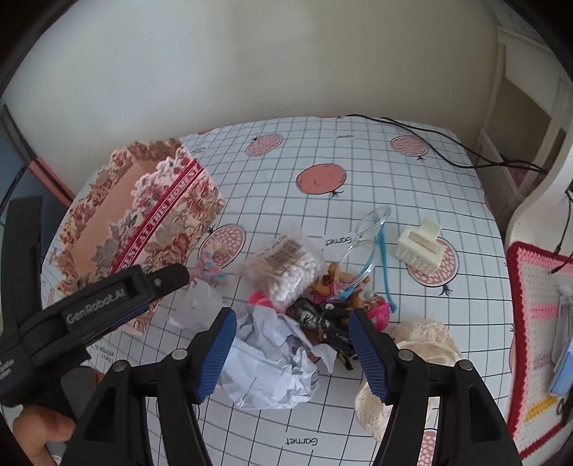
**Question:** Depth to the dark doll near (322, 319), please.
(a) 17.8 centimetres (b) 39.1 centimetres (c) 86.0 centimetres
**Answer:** (a)

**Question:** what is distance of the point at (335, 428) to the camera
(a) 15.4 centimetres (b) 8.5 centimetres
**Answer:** (a)

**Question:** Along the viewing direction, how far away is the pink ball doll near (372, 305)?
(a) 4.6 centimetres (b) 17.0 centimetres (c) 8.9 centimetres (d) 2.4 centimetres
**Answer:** (b)

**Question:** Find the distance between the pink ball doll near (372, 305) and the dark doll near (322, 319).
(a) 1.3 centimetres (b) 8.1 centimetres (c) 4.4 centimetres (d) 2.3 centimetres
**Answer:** (c)

